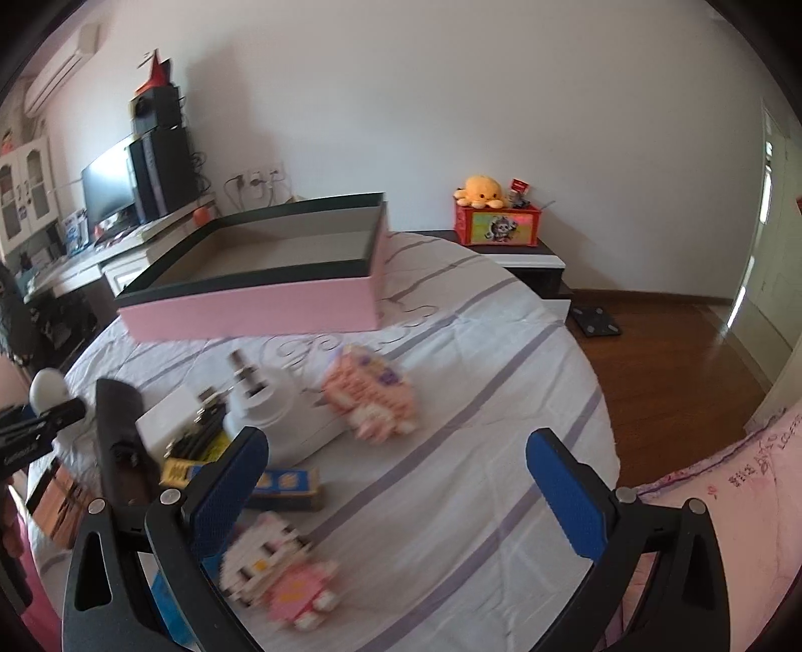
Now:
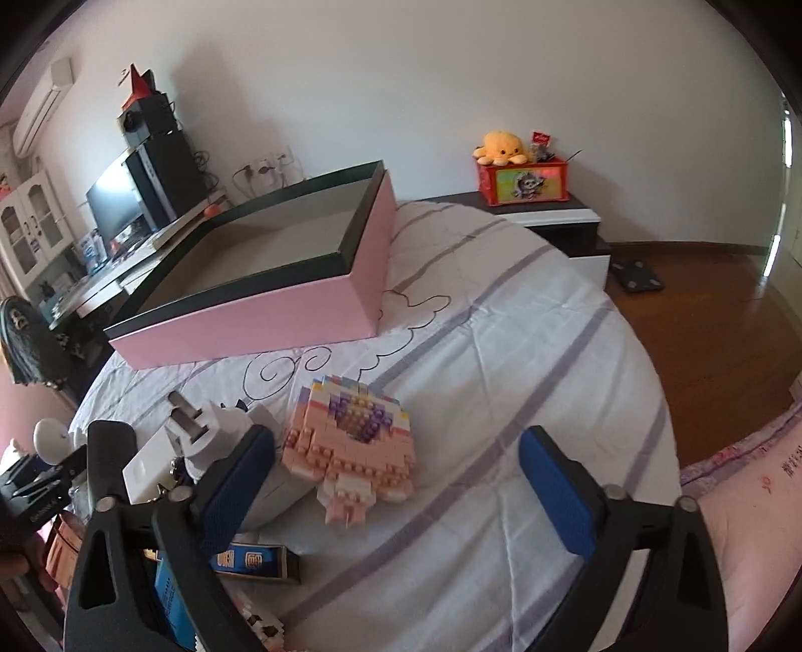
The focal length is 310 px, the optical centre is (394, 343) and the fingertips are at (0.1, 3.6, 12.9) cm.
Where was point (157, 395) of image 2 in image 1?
[167, 363]
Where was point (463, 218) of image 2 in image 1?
[449, 250]
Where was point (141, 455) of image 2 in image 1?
[159, 408]
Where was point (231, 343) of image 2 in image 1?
[247, 325]
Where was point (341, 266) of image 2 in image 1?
[362, 270]
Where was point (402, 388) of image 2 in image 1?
[403, 364]
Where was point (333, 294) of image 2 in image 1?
[349, 291]
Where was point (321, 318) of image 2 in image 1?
[336, 310]
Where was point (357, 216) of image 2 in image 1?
[372, 235]
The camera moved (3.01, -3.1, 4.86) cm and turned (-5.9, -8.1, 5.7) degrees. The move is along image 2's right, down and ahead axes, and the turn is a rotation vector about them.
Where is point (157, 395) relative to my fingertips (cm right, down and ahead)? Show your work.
In image 1: (167, 363)
Lens distortion: too large to triangulate
Depth by eye ≈ 20.1 cm
Right of the camera ≈ -19.9 cm
Down from the camera ≈ 4.4 cm
From the fingertips = (right, down, depth) − fingertips = (-19.9, 4.4, 20.1) − (0.1, 3.6, 12.9) = (-20.0, 0.8, 7.2) cm
Between the fingers? no
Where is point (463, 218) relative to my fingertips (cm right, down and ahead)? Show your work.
In image 1: (449, 250)
Lens distortion: too large to triangulate
Depth by eye ≈ 27.2 cm
Right of the camera ≈ 6.6 cm
Down from the camera ≈ -11.8 cm
From the fingertips = (right, down, depth) − fingertips = (6.6, -11.8, 27.2) − (0.1, 3.6, 12.9) = (6.5, -15.4, 14.3) cm
Between the fingers? no
